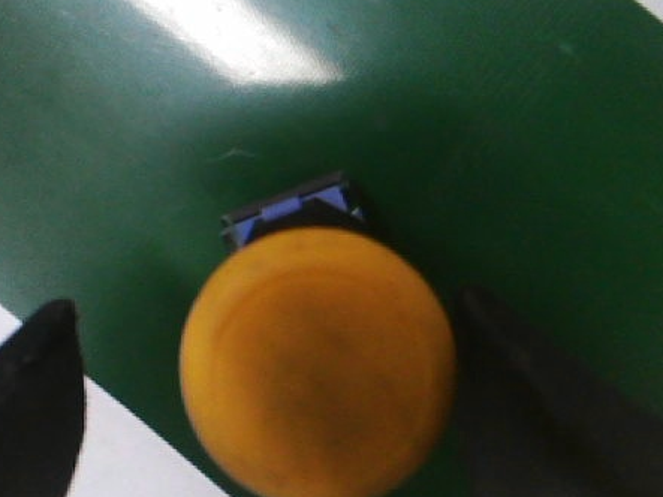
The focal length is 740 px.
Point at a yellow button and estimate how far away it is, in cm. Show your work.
Pixel: (318, 354)
Edge pixels: (180, 369), (454, 369)
Apparent size = 454 − 180 = 274 px
Physical size ≈ 3.9 cm
Distance = focal length × physical size ÷ apparent size = 740 × 3.9 ÷ 274 = 10.5 cm
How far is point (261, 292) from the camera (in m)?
0.103
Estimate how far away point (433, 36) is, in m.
0.170
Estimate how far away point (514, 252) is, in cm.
17.1
